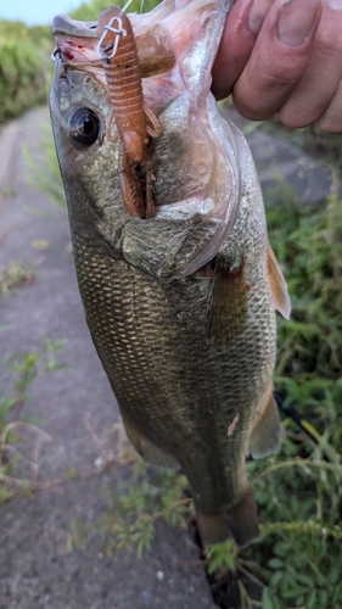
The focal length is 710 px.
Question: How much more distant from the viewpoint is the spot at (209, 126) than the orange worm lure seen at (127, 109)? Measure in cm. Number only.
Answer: 4.6

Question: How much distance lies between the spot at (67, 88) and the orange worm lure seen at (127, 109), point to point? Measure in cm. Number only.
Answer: 5.3

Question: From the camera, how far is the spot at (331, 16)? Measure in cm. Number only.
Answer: 32.0

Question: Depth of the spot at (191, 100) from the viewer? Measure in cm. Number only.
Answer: 32.3

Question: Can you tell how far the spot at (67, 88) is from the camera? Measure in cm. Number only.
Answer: 32.9

